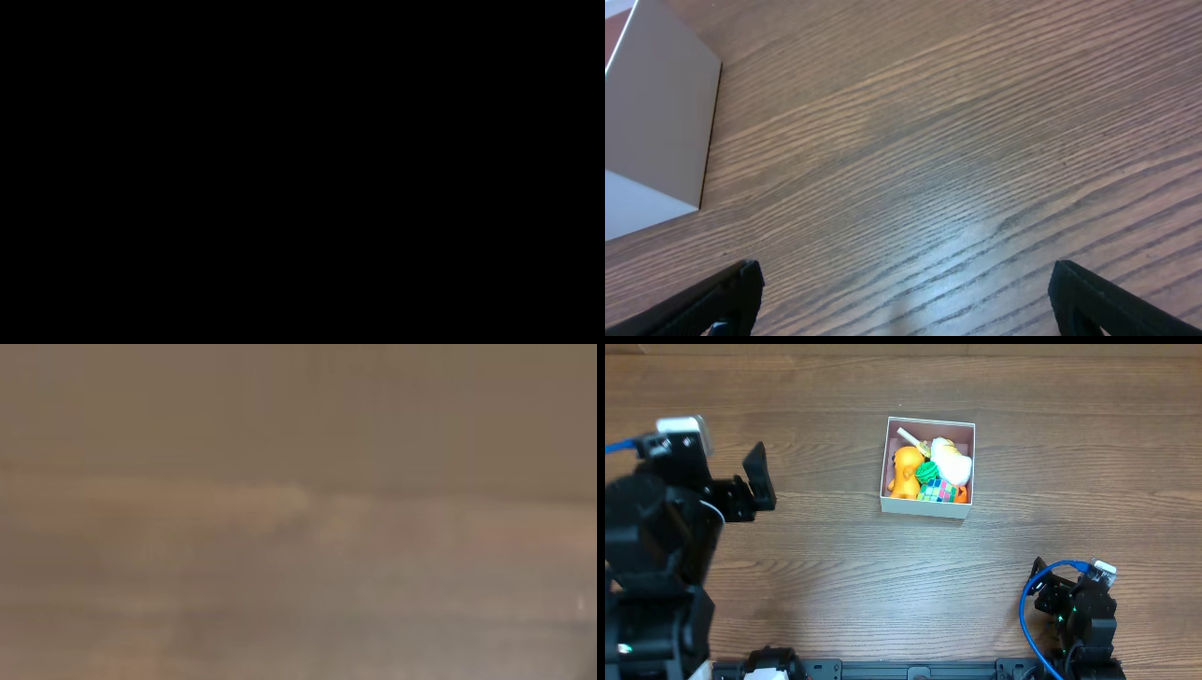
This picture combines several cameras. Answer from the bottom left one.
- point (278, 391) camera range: 63 cm
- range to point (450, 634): 58 cm
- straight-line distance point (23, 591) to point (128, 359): 24 cm
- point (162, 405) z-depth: 66 cm
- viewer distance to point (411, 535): 67 cm
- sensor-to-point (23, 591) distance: 63 cm
